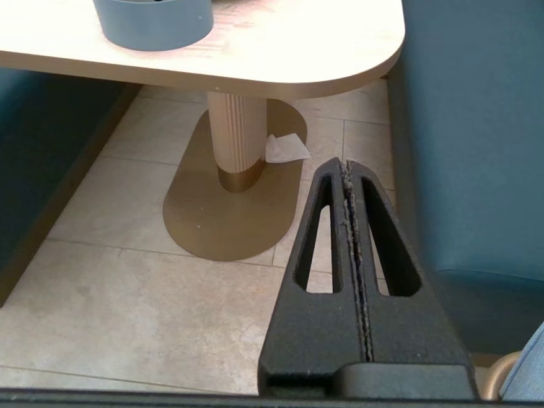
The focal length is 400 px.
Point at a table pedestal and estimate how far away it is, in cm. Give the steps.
Location: (234, 191)
Endpoints: (178, 169), (298, 188)
Size in pixels = sqrt((298 - 178)^2 + (188 - 169)^2) = 121 px
True size: about 37.9 cm
Depth = focal length * true size / size in pixels = 400 * 37.9 / 121 = 125.3 cm
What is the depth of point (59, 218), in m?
1.08
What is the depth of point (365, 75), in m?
0.43
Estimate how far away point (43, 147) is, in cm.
94.9
